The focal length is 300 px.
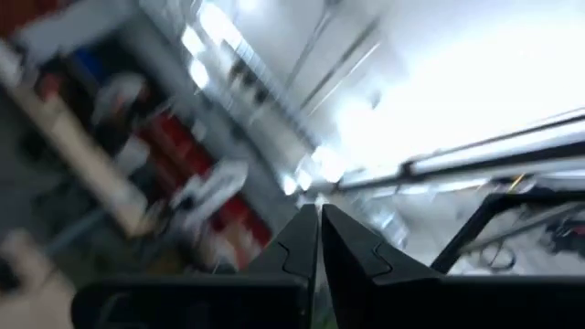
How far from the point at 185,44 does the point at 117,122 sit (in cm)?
144.4

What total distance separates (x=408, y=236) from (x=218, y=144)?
2.908 meters

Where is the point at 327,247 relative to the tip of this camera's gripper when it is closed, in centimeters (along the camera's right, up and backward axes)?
(0.0, -0.6, 1.7)

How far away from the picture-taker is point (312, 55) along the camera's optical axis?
118.24 inches

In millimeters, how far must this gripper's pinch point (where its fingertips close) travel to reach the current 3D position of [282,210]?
4505

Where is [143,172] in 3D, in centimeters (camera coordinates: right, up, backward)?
(-176.1, -5.7, -345.1)

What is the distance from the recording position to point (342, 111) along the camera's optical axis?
3.189 m

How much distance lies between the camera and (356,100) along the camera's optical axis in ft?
9.700

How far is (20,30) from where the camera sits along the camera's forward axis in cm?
299.0

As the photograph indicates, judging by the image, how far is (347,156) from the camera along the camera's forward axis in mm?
3596

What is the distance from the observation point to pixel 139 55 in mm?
3878

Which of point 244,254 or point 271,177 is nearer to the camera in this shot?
point 244,254

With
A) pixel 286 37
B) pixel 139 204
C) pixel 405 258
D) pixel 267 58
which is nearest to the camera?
pixel 405 258

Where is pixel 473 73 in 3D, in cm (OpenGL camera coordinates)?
(122.3, 64.3, -200.8)

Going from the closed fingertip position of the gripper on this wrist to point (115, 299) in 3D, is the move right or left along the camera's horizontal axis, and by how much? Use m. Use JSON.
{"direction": "left", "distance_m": 0.031}

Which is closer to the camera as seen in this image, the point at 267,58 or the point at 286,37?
the point at 286,37

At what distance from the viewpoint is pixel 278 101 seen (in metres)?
3.731

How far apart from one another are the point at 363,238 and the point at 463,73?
2.395 meters

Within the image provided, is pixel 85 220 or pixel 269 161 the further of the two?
pixel 269 161

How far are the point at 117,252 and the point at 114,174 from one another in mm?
1271

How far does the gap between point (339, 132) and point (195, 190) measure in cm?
180.2

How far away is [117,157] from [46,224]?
863mm

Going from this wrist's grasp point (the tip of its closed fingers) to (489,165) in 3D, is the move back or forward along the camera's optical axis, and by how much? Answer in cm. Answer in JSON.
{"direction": "forward", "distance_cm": 136.3}

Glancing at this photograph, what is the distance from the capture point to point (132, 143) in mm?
3288

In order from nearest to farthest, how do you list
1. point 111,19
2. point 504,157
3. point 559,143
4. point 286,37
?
point 559,143 → point 504,157 → point 286,37 → point 111,19

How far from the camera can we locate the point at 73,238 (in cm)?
204.1

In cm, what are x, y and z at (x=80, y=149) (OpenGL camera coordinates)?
(-158.1, 13.3, -217.0)
